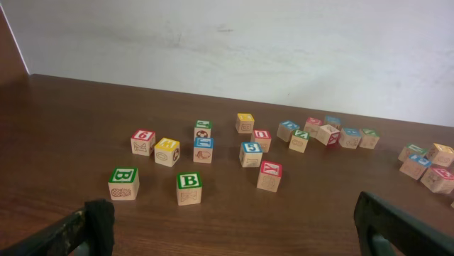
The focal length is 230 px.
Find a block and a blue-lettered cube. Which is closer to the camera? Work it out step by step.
Block: pixel (123, 181), depth: about 28.2 cm
Blue-lettered cube: pixel (203, 142), depth: about 37.4 cm
Comparison: 28.2 < 37.4
Answer: block
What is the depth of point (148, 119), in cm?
48.1
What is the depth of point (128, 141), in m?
0.408
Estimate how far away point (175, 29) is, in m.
0.542
